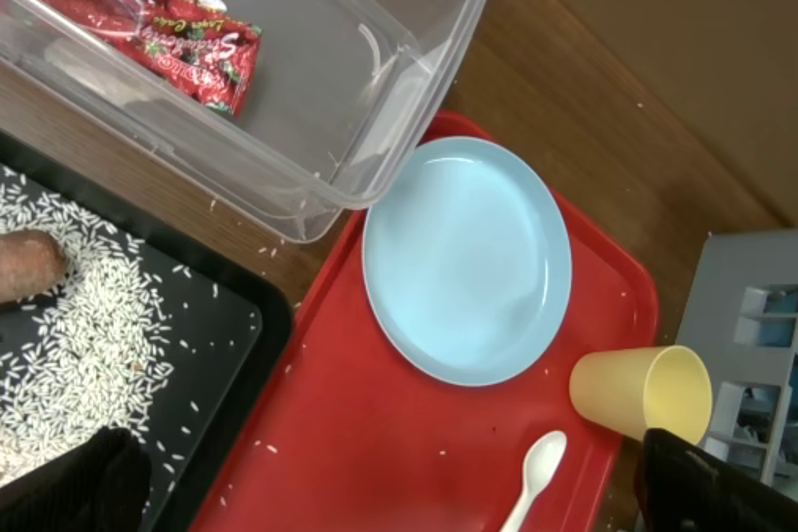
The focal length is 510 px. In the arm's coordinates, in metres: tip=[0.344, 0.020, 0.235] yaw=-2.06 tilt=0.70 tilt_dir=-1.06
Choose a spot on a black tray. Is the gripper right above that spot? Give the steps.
Black tray: pixel (221, 374)
Where the gripper would land: (223, 370)
Error right in the image ≈ -0.001 m
Error up in the image ≈ -0.003 m
Image right, in the arm's axes = (cos(yaw), sin(yaw)) = (cos(-2.06), sin(-2.06)) = (-0.470, -0.883)
Image up, in the arm's axes = (-sin(yaw), cos(yaw)) = (0.883, -0.470)
Move = error right * image right + error up * image up = -0.001 * (-0.470, -0.883) + (-0.003) * (0.883, -0.470) = (-0.002, 0.002) m
Goal = tip + move = (0.344, 0.020) + (-0.002, 0.002) = (0.342, 0.022) m
Length of the move = sqrt((-0.002)^2 + 0.002^2) = 0.003 m
Lined up (within 0.02 m)? 0.003 < 0.02, so yes
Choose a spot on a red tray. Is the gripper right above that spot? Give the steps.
Red tray: pixel (371, 471)
Where the gripper would land: (223, 370)
Error right in the image ≈ 0.101 m
Error up in the image ≈ -0.070 m
Image right, in the arm's axes = (cos(yaw), sin(yaw)) = (cos(-2.06), sin(-2.06)) = (-0.470, -0.883)
Image up, in the arm's axes = (-sin(yaw), cos(yaw)) = (0.883, -0.470)
Move = error right * image right + error up * image up = 0.101 * (-0.470, -0.883) + (-0.070) * (0.883, -0.470) = (-0.109, -0.056) m
Goal = tip + move = (0.344, 0.020) + (-0.109, -0.056) = (0.235, -0.036) m
Length of the move = sqrt((-0.109)^2 + (-0.056)^2) = 0.123 m
Lined up (within 0.02 m)? 0.123 >= 0.02, so no
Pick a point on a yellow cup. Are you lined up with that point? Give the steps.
Yellow cup: pixel (641, 385)
Where the gripper would land: (223, 370)
Error right in the image ≈ 0.272 m
Error up in the image ≈ -0.011 m
Image right, in the arm's axes = (cos(yaw), sin(yaw)) = (cos(-2.06), sin(-2.06)) = (-0.470, -0.883)
Image up, in the arm's axes = (-sin(yaw), cos(yaw)) = (0.883, -0.470)
Move = error right * image right + error up * image up = 0.272 * (-0.470, -0.883) + (-0.011) * (0.883, -0.470) = (-0.138, -0.235) m
Goal = tip + move = (0.344, 0.020) + (-0.138, -0.235) = (0.206, -0.215) m
Length of the move = sqrt((-0.138)^2 + (-0.235)^2) = 0.273 m
Lined up (within 0.02 m)? 0.273 >= 0.02, so no
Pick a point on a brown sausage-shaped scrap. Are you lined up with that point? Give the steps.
Brown sausage-shaped scrap: pixel (10, 266)
Where the gripper would land: (223, 370)
Error right in the image ≈ -0.107 m
Error up in the image ≈ 0.054 m
Image right, in the arm's axes = (cos(yaw), sin(yaw)) = (cos(-2.06), sin(-2.06)) = (-0.470, -0.883)
Image up, in the arm's axes = (-sin(yaw), cos(yaw)) = (0.883, -0.470)
Move = error right * image right + error up * image up = -0.107 * (-0.470, -0.883) + 0.054 * (0.883, -0.470) = (0.098, 0.069) m
Goal = tip + move = (0.344, 0.020) + (0.098, 0.069) = (0.442, 0.089) m
Length of the move = sqrt(0.098^2 + 0.069^2) = 0.120 m
Lined up (within 0.02 m)? 0.120 >= 0.02, so no
